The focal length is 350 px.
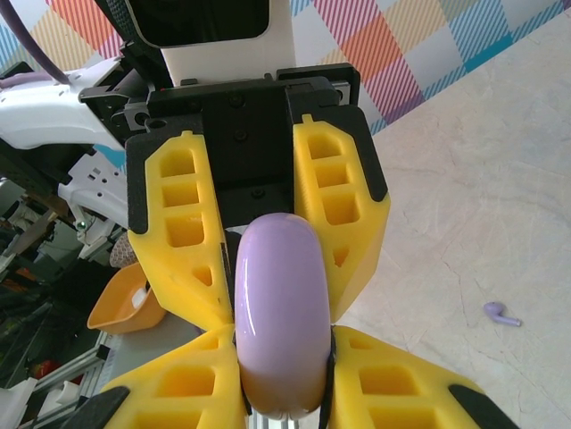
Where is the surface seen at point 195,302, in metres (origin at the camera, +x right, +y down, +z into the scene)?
(-0.023, 0.024, 0.095)

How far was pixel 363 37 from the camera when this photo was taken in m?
0.628

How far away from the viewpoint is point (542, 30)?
56.3cm

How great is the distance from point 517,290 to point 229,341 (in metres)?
0.367

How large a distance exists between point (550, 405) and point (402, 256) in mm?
213

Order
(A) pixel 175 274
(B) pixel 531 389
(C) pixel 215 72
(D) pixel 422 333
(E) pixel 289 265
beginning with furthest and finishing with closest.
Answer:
(D) pixel 422 333, (B) pixel 531 389, (C) pixel 215 72, (A) pixel 175 274, (E) pixel 289 265

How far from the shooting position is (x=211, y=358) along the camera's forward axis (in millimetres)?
72

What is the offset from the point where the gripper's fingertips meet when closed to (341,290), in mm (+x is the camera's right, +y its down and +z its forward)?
(15, -15, 1)

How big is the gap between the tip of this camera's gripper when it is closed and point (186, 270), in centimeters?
3.4

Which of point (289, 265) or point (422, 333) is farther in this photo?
point (422, 333)

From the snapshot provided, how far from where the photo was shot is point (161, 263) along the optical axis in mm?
96

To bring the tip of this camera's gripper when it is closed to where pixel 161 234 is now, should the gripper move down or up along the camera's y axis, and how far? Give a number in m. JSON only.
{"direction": "up", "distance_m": 0.030}

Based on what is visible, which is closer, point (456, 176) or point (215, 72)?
point (215, 72)

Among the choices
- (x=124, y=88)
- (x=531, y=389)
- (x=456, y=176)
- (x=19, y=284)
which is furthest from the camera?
(x=19, y=284)

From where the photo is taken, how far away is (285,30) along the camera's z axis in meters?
0.133

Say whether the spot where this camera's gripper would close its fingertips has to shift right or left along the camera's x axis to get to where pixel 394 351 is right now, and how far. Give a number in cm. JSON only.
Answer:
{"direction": "right", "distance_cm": 2.3}

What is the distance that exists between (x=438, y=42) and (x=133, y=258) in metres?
0.863

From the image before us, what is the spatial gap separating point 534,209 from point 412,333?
0.637 feet

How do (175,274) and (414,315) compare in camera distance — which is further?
(414,315)

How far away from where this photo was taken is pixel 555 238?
14.00 inches

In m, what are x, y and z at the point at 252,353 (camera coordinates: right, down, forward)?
(-0.006, 0.027, 0.069)

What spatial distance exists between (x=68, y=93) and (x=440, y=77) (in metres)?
0.652

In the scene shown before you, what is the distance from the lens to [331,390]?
0.223ft

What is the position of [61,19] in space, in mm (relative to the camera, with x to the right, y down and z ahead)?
(-371, -330, 585)

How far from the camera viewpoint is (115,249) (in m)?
0.968

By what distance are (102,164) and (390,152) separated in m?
0.454

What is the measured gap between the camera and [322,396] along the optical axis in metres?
0.076
